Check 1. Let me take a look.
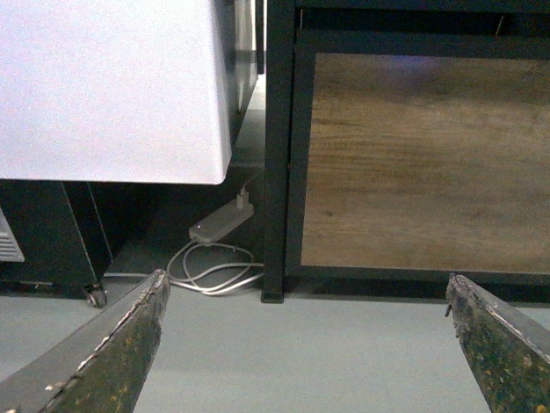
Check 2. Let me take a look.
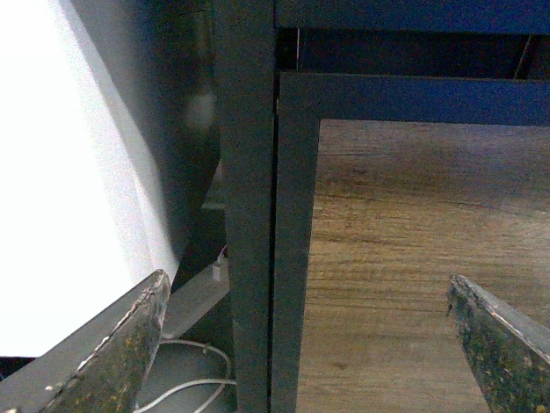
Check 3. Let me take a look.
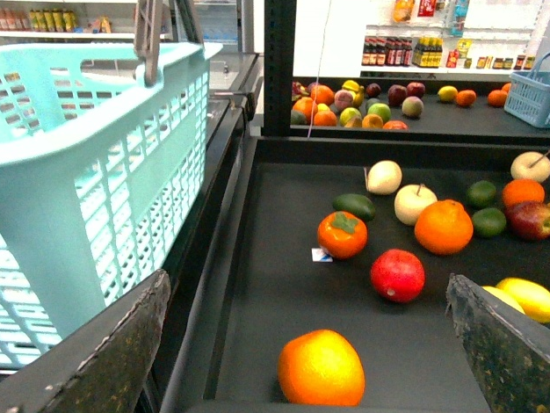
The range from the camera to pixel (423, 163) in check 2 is 236 mm.
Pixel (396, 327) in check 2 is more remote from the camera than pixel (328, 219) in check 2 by 64 mm.
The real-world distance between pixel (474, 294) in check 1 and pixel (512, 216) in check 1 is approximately 689 mm.
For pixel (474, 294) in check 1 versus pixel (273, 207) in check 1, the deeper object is pixel (273, 207) in check 1.
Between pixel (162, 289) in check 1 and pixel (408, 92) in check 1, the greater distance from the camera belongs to pixel (408, 92) in check 1.
